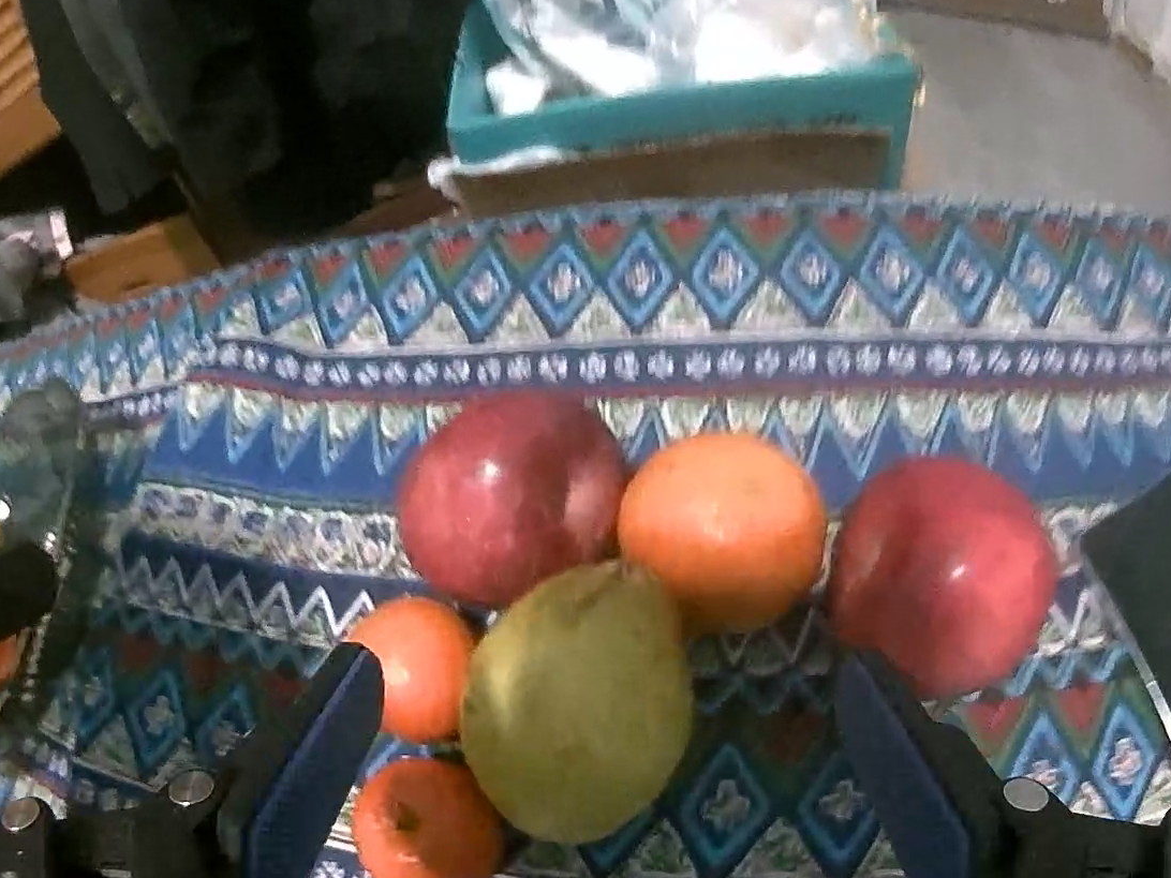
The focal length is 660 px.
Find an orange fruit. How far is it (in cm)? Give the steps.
Location: (731, 521)
Edges: (657, 454), (799, 602)
Size in the image = sqrt((799 - 657)^2 + (602 - 454)^2) = 205 px
True size ≈ 6.0 cm
Depth = focal length * true size / size in the image = 660 * 6.0 / 205 = 19.3 cm
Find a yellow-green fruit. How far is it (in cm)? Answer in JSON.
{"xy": [577, 710], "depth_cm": 14.9}
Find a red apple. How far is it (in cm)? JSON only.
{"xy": [946, 560], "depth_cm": 15.0}
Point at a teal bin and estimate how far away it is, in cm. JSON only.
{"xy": [869, 95], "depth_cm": 38.8}
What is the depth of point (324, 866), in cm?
18.3
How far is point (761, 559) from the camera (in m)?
0.177
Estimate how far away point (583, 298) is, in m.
0.276
